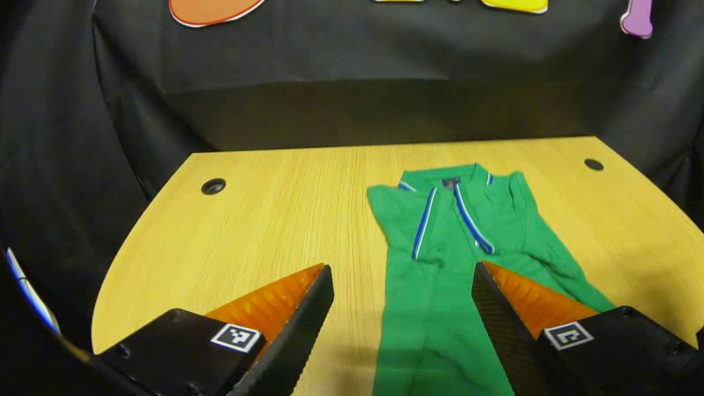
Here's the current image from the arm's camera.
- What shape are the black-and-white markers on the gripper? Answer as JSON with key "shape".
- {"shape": "square"}
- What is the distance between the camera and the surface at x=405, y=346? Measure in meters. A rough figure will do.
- 0.26 m
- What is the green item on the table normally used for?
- Wearing as clothing
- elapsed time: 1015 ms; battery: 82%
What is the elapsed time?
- 1015 ms
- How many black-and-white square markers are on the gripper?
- Two
